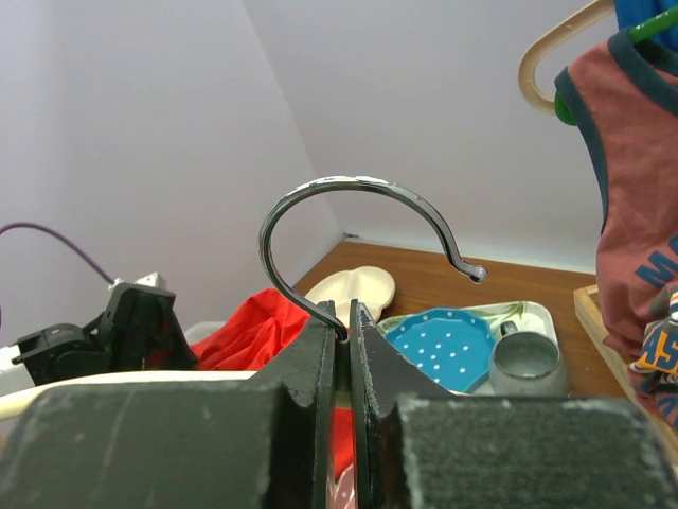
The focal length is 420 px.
Q: Measured from the camera, is the surface at (299, 50) farther than the surface at (316, 234)? Return a boolean.
A: false
Q: Camera distance of the surface at (521, 112)?
A: 663mm
Q: Could you tell me how far apart the surface at (316, 234) and the surface at (299, 50) really are?
A: 449mm
Q: Which one is more distant from the lens: the surface at (584, 303) or the surface at (210, 296)?
A: the surface at (210, 296)
Q: The surface at (210, 296) from the surface at (2, 387), distance?
A: 514mm
Q: Determine whether the surface at (602, 266) is located at a distance greater than 1000mm from the camera. Return a boolean.
A: false
